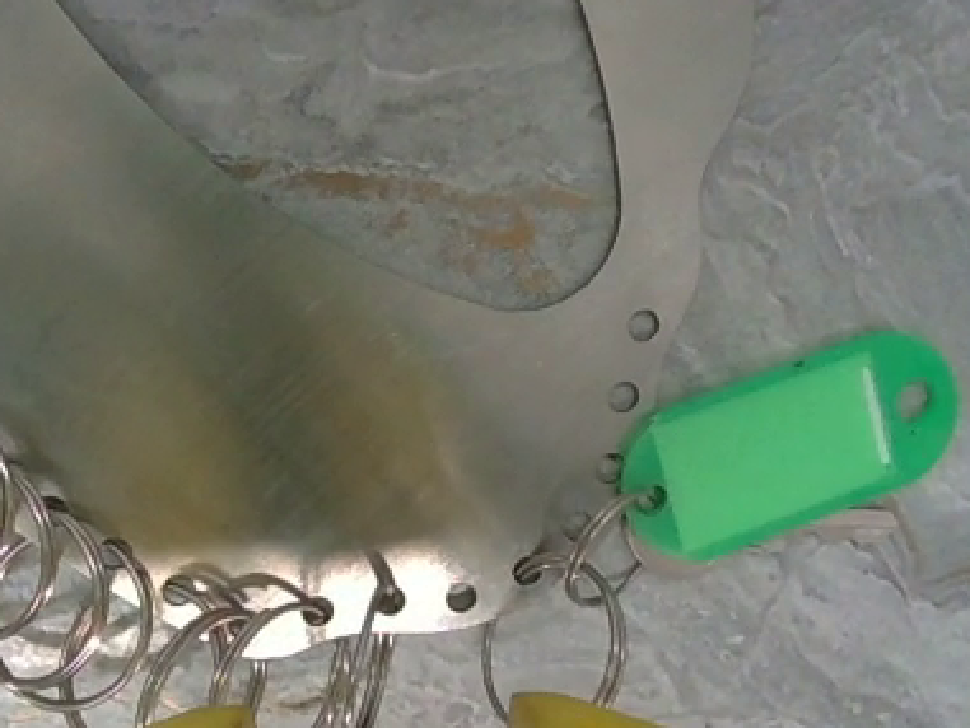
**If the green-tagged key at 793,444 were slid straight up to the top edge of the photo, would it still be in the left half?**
no

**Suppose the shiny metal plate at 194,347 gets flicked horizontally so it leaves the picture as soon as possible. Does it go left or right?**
left

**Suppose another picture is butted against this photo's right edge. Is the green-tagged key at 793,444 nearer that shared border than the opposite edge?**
yes

